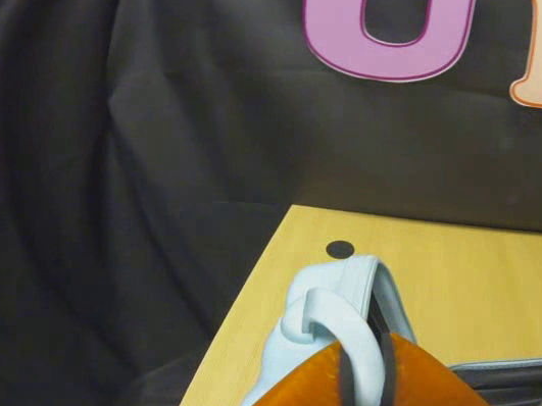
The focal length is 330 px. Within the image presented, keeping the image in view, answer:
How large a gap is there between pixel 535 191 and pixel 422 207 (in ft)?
0.811

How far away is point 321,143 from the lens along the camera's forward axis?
23.54 inches

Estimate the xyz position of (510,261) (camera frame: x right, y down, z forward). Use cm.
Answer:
(43.8, 13.1, 47.9)

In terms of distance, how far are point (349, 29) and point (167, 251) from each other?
706 mm

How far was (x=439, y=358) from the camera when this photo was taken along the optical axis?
0.351 meters

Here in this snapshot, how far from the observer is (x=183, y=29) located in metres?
0.532

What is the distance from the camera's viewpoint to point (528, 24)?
0.325 m

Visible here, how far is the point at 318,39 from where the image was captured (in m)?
0.474

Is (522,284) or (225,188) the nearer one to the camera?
(522,284)

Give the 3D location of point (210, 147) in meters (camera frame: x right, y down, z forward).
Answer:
(-0.133, -0.130, 0.680)

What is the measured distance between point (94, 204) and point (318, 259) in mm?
502

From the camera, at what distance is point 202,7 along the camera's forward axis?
0.497m

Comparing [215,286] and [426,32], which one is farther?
[215,286]

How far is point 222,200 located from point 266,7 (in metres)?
0.474

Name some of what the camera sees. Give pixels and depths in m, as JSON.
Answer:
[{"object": "suitcase lid", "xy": [335, 316], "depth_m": 0.128}, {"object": "wooden table", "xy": [539, 287], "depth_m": 0.407}]

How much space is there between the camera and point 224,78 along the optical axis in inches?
22.50

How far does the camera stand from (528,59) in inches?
14.15

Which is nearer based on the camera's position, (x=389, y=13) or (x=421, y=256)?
(x=389, y=13)
